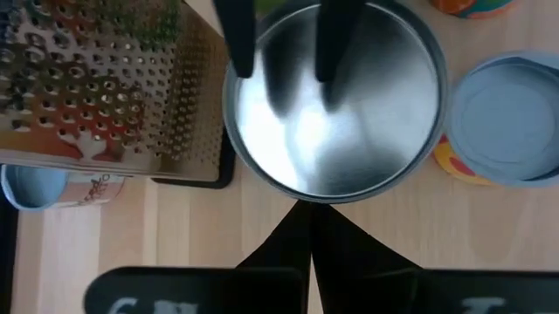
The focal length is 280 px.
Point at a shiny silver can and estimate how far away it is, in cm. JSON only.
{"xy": [336, 104], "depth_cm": 9.3}
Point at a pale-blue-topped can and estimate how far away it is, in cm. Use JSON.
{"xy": [515, 118], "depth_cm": 13.6}
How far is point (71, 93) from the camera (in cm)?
11.2
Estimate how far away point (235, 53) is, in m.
0.074
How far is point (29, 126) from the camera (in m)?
0.099
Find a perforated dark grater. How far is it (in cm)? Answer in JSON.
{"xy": [96, 87], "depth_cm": 12.2}
